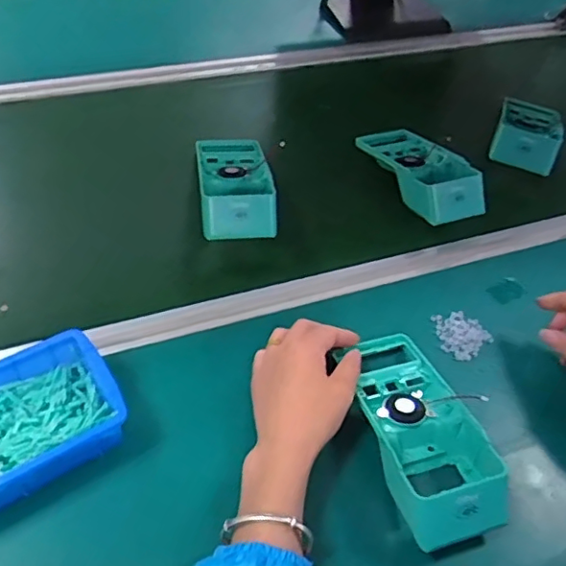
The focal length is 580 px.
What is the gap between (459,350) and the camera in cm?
56.4

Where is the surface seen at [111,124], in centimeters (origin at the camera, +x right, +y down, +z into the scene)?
(-25.6, -23.7, 87.3)

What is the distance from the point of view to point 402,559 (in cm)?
44.0

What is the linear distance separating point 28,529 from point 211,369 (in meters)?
0.19

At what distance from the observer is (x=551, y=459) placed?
0.50m

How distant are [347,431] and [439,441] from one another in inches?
3.04

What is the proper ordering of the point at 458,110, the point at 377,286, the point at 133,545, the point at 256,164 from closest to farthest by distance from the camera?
the point at 133,545, the point at 377,286, the point at 256,164, the point at 458,110

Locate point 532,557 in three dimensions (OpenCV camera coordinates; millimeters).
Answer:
(192, 211, 449)

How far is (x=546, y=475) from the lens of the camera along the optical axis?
48.8 centimetres

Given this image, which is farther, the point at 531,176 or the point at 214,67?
the point at 214,67

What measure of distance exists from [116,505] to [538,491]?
33.9cm

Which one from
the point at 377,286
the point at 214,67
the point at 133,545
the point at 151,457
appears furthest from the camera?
the point at 214,67

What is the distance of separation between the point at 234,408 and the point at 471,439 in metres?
0.20

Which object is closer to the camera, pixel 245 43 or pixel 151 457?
pixel 151 457

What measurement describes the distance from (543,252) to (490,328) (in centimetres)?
14.3

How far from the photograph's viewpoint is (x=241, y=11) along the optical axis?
3.312 feet

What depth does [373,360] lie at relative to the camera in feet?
1.80

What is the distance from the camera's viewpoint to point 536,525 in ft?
1.51

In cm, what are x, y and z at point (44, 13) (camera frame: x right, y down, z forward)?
(-45.0, -50.8, 110.1)

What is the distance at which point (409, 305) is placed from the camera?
23.44 inches

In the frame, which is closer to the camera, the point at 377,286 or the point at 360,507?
the point at 360,507

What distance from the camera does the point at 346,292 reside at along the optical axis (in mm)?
598

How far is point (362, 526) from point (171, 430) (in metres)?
0.18
